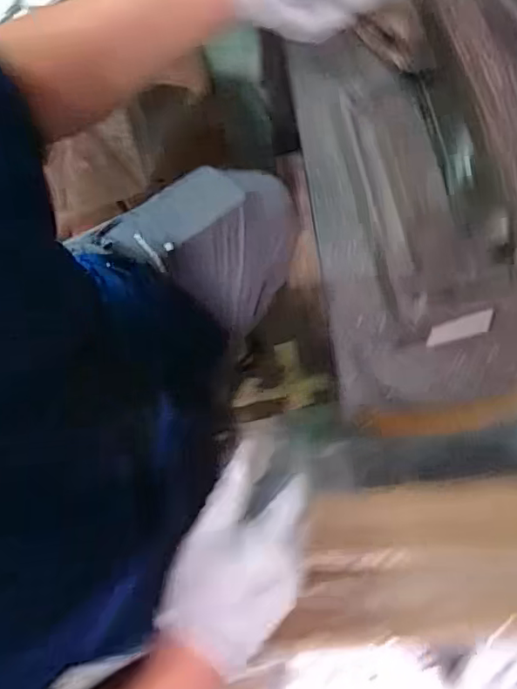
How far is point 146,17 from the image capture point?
41.3cm

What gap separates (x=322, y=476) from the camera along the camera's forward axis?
60.8 centimetres

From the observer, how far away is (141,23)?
0.416 meters

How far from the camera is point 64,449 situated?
1.595ft

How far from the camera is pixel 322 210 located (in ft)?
2.371

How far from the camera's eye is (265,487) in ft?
1.301

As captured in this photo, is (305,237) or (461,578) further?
(305,237)

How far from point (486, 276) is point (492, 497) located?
24.3 cm

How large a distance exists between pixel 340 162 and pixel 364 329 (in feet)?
0.721

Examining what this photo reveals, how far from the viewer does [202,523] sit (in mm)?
387

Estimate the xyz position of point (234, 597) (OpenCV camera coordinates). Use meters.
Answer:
(-0.014, 0.151, 0.365)

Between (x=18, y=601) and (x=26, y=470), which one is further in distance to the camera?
(x=26, y=470)

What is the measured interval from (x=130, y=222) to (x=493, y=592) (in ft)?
1.622

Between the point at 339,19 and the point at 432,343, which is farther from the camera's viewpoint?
the point at 432,343

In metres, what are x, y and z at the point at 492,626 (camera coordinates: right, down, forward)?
(0.178, 0.212, 0.456)

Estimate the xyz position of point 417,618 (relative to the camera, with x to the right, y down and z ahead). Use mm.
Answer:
(123, 208, 462)

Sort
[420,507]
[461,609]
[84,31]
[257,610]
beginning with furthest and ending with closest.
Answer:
[420,507] → [461,609] → [84,31] → [257,610]

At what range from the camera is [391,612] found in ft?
1.526

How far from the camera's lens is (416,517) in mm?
514

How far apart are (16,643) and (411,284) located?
19.76 inches

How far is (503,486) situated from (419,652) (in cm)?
15.5

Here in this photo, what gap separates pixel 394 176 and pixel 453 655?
19.93 inches

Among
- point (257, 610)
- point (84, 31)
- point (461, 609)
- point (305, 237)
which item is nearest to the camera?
point (257, 610)
